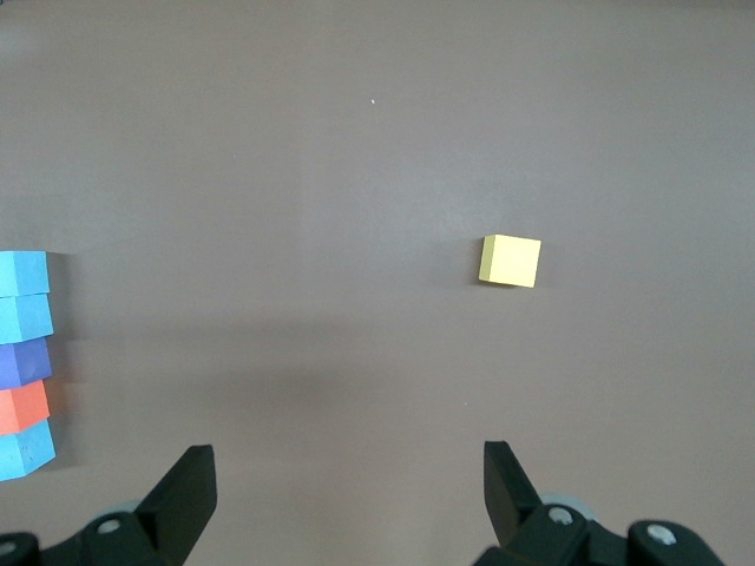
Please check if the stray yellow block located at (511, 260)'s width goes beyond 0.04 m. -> Yes.
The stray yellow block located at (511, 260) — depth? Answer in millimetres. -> From where the picture was taken, the stray yellow block located at (511, 260) is about 590 mm away.
